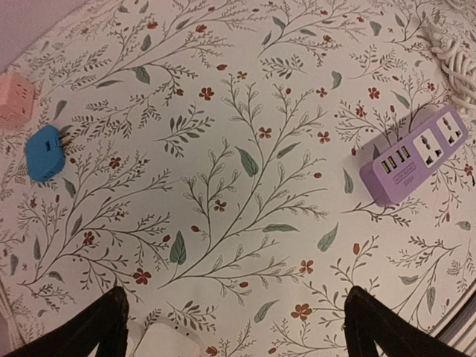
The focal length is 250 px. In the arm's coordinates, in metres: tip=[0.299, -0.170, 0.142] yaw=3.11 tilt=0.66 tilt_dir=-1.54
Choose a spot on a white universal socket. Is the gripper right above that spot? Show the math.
White universal socket: pixel (425, 143)
Spot straight below the gripper: (242, 263)
Error right in the image ≈ 0.196 m
Error up in the image ≈ 0.113 m
Image right, in the arm's axes = (cos(yaw), sin(yaw)) = (cos(3.11), sin(3.11)) = (-1.000, 0.032)
Image up, in the arm's axes = (-sin(yaw), cos(yaw)) = (-0.032, -1.000)
Move = error right × image right + error up × image up = 0.196 × (-1.000, 0.032) + 0.113 × (-0.032, -1.000) = (-0.200, -0.107) m
New position = tip + move = (0.299, -0.170) + (-0.200, -0.107) = (0.099, -0.277) m
Length of the move = √((-0.200)² + (-0.107)²) = 0.227 m
Lined up (within 0.02 m)? 0.227 ≥ 0.02, so no
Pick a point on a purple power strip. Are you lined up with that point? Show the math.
Purple power strip: pixel (394, 175)
Spot straight below the gripper: (242, 263)
Error right in the image ≈ 0.147 m
Error up in the image ≈ 0.079 m
Image right, in the arm's axes = (cos(yaw), sin(yaw)) = (cos(3.11), sin(3.11)) = (-1.000, 0.032)
Image up, in the arm's axes = (-sin(yaw), cos(yaw)) = (-0.032, -1.000)
Move = error right × image right + error up × image up = 0.147 × (-1.000, 0.032) + 0.079 × (-0.032, -1.000) = (-0.150, -0.074) m
New position = tip + move = (0.299, -0.170) + (-0.150, -0.074) = (0.149, -0.244) m
Length of the move = √((-0.150)² + (-0.074)²) = 0.167 m
Lined up (within 0.02 m)? 0.167 ≥ 0.02, so no
